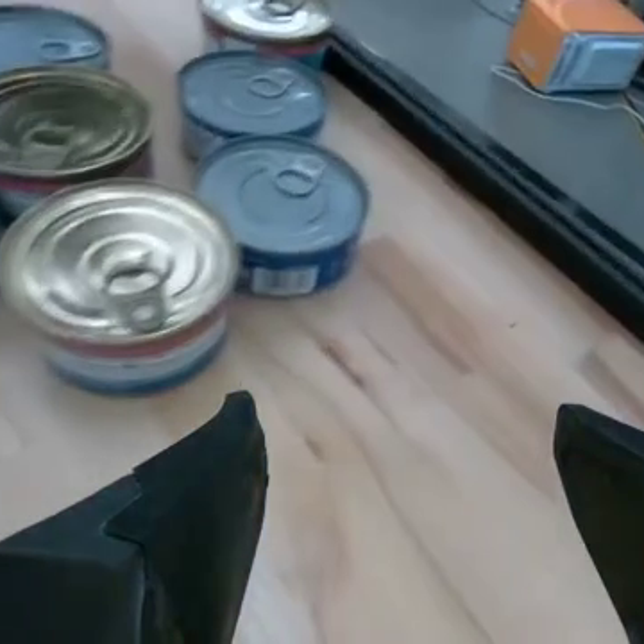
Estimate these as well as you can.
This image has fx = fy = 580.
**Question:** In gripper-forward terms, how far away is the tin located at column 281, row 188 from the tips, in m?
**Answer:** 0.191 m

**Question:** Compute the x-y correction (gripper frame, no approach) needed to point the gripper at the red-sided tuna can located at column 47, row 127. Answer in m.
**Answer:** 0.154 m to the left; 0.047 m up

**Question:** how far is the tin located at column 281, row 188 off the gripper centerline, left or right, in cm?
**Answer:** 5.1 cm to the left

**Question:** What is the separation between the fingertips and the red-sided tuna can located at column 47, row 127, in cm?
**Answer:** 24.1 cm

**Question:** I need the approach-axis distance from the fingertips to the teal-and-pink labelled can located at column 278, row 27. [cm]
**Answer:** 30.7 cm

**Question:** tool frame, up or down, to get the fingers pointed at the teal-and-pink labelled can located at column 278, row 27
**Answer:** Up

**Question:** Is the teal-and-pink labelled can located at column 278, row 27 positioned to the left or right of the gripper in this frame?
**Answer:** Left

